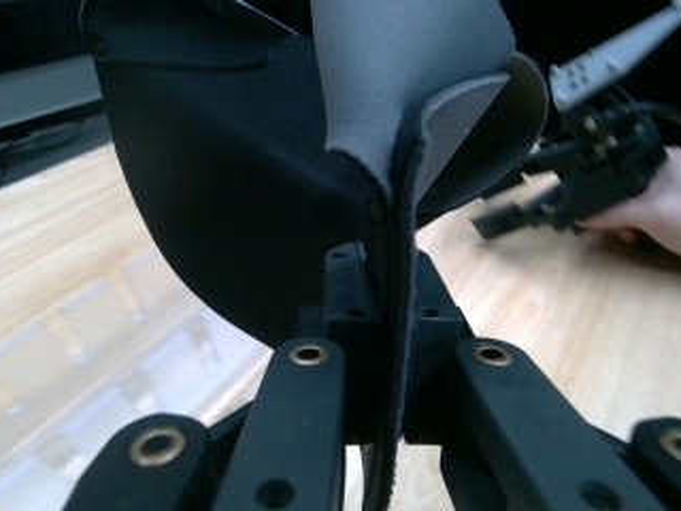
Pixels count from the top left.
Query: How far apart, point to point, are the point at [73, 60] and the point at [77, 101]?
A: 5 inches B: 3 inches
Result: A: 5 inches
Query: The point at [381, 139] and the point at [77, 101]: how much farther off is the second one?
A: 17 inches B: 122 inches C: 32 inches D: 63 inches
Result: D: 63 inches
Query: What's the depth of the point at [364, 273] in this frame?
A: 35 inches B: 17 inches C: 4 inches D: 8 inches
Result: C: 4 inches
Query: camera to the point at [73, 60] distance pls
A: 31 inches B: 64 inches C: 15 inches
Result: B: 64 inches
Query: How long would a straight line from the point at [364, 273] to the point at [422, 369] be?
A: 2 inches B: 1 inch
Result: B: 1 inch
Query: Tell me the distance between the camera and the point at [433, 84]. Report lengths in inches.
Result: 3 inches
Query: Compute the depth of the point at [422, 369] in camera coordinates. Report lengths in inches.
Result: 3 inches
